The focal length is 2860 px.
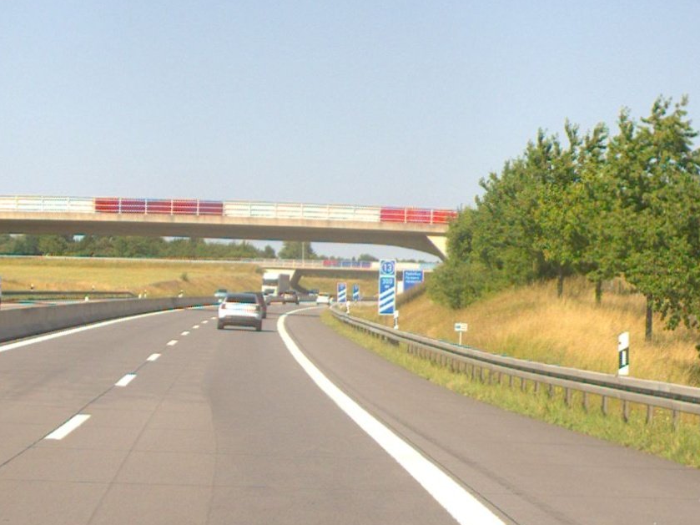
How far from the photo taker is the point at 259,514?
19.5 m

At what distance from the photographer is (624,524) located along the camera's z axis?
1978 cm

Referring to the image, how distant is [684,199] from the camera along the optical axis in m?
77.5

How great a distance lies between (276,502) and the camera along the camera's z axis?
20.6 m

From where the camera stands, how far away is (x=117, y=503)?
2002 cm

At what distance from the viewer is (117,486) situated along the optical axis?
22.1 meters

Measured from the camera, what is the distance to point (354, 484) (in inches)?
908
